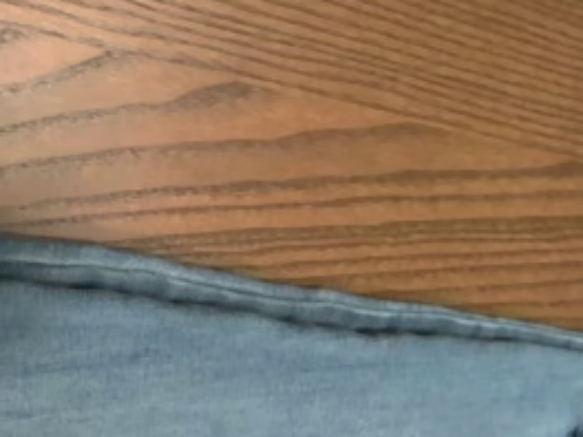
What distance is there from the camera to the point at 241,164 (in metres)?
0.264

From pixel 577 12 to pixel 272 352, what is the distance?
0.202 m

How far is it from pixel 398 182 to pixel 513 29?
0.272 feet

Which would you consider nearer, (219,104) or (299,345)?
(219,104)

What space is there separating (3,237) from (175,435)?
103 millimetres

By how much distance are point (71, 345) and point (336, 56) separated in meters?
0.144

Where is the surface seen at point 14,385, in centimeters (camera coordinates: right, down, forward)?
(-9.3, 5.7, 22.8)

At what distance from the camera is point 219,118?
0.255 m

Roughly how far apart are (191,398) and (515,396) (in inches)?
6.87

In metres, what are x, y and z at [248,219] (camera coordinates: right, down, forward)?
(-0.017, 0.000, 0.270)

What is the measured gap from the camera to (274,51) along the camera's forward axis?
0.263 metres

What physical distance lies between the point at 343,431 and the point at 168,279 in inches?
4.36

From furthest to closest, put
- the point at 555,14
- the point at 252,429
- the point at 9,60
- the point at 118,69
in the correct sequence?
the point at 555,14
the point at 252,429
the point at 118,69
the point at 9,60

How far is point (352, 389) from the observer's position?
1.020 feet

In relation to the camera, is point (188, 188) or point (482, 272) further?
point (482, 272)

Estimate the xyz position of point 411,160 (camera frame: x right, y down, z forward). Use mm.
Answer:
(47, -24, 308)

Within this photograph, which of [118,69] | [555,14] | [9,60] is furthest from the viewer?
[555,14]

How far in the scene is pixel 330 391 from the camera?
304 millimetres

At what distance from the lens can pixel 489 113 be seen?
1.074 feet

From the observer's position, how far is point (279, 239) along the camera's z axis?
10.99 inches

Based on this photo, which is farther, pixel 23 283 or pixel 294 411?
pixel 294 411

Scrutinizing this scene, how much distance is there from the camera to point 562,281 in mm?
374

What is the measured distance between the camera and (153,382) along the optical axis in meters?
0.258
